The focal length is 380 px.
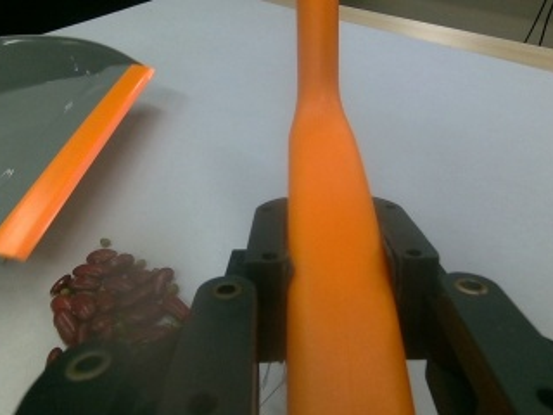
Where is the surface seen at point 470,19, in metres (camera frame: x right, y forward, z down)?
(0.647, 1.213, -0.624)

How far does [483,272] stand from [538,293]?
2.2cm

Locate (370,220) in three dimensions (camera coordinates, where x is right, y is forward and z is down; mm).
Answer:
(23, 91, 3)

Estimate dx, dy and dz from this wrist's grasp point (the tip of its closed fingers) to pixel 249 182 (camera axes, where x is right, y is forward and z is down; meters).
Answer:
(-0.028, 0.105, -0.021)

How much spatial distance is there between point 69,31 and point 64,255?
37.3 centimetres

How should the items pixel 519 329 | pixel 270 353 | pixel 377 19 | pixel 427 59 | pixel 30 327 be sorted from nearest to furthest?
1. pixel 519 329
2. pixel 270 353
3. pixel 30 327
4. pixel 427 59
5. pixel 377 19

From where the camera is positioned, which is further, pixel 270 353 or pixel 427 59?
pixel 427 59

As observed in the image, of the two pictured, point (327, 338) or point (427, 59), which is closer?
point (327, 338)

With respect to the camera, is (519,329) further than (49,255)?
No

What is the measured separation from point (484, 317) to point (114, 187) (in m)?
0.212

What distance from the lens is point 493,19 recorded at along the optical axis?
1168 mm

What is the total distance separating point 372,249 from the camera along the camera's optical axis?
0.275ft

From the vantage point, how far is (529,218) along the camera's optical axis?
17.8cm

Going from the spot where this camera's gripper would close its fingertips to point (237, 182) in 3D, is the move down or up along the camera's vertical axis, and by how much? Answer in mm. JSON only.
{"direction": "up", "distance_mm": 21}

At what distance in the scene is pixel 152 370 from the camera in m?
0.062

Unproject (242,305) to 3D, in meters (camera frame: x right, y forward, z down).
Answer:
(-0.006, 0.067, 0.017)

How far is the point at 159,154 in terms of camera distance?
245mm

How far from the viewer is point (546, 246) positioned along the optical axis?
0.544 feet

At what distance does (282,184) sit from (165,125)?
11.1 centimetres

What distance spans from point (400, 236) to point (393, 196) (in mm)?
119

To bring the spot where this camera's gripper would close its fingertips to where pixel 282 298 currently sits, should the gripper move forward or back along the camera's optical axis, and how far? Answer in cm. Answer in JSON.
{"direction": "back", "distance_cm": 3.3}

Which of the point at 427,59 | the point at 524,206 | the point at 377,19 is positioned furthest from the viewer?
the point at 377,19

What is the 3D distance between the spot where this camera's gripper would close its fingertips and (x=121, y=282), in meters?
0.105

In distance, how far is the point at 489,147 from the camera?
0.220 metres

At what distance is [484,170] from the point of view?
0.676 feet

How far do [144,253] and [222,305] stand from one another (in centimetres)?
13.0

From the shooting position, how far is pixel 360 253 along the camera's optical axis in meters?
0.083
